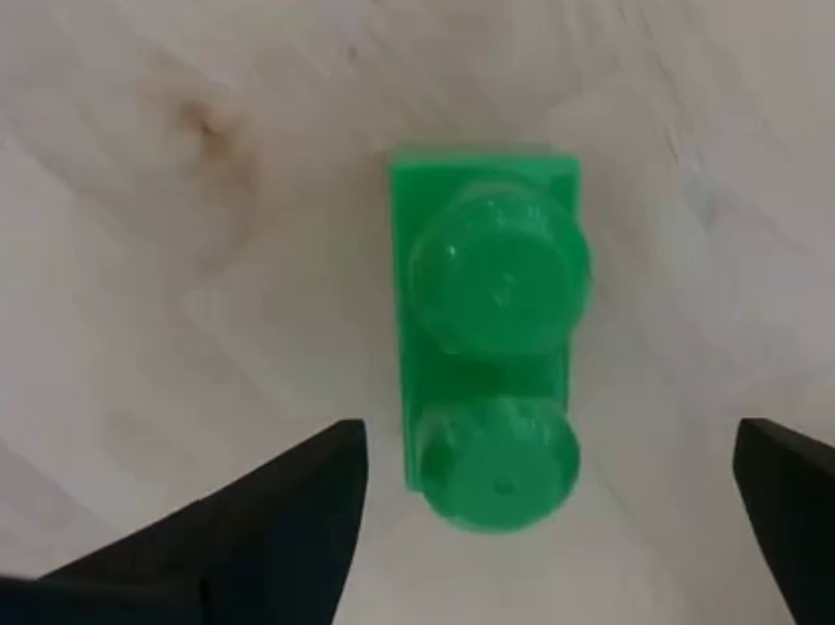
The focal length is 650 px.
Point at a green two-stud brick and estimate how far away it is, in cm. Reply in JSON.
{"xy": [487, 331], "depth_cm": 9.4}
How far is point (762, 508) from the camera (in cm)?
9.7
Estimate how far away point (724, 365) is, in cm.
14.5
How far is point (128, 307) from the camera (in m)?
0.123
